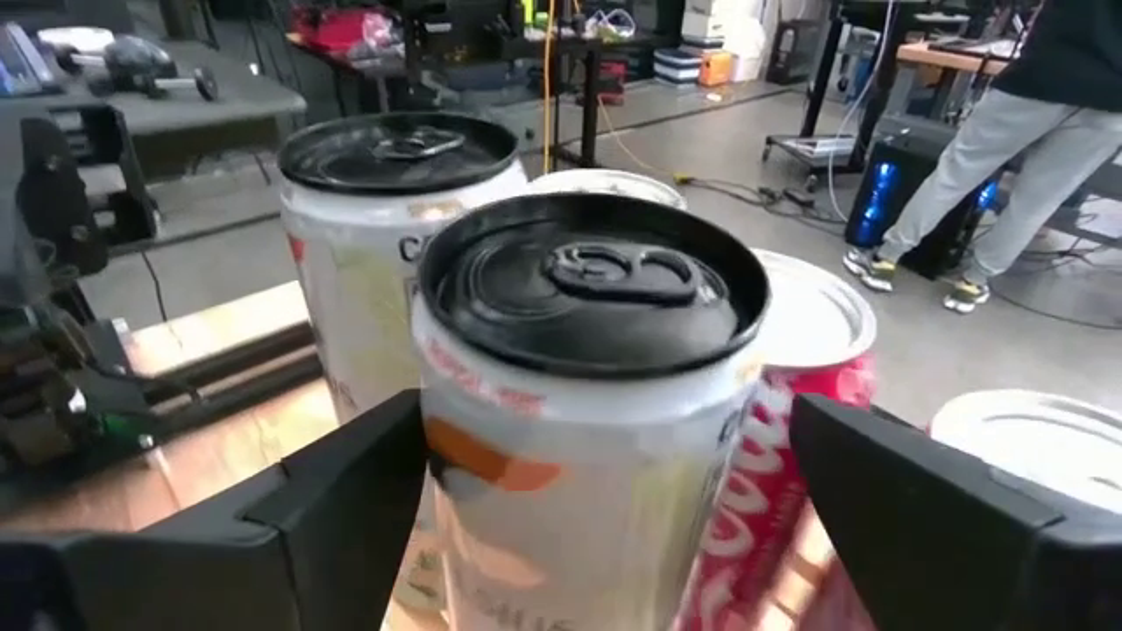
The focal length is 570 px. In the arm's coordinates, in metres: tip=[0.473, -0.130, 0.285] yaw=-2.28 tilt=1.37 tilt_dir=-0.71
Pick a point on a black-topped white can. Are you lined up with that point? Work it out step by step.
Black-topped white can: pixel (579, 421)
Spot straight below the gripper: (626, 411)
Offset right in the image ≈ -0.010 m
Offset up in the image ≈ -0.028 m
Image right, in the arm's axes = (cos(yaw), sin(yaw)) = (cos(-2.28), sin(-2.28)) = (-0.651, -0.759)
Image up, in the arm's axes = (-sin(yaw), cos(yaw)) = (0.759, -0.651)
Move = offset right × image right + offset up × image up = -0.010 × (-0.651, -0.759) + (-0.028) × (0.759, -0.651) = (-0.015, 0.026) m
New position = tip + move = (0.473, -0.130) + (-0.015, 0.026) = (0.458, -0.104) m
Distance to move = √((-0.015)² + 0.026²) = 0.030 m
Lined up (within 0.02 m)? 0.030 ≥ 0.02, so no
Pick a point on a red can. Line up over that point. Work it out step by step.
Red can: pixel (752, 489)
Spot straight below the gripper: (626, 411)
Offset right in the image ≈ 0.033 m
Offset up in the image ≈ 0.010 m (measured in the arm's xy plane; from this camera angle, the point appears below the landing spot)
Image right, in the arm's axes = (cos(yaw), sin(yaw)) = (cos(-2.28), sin(-2.28)) = (-0.651, -0.759)
Image up, in the arm's axes = (-sin(yaw), cos(yaw)) = (0.759, -0.651)
Move = offset right × image right + offset up × image up = 0.033 × (-0.651, -0.759) + 0.010 × (0.759, -0.651) = (-0.014, -0.032) m
New position = tip + move = (0.473, -0.130) + (-0.014, -0.032) = (0.459, -0.162) m
Distance to move = √((-0.014)² + (-0.032)²) = 0.035 m
Lined up to begin with (within 0.02 m)? 0.035 ≥ 0.02, so no
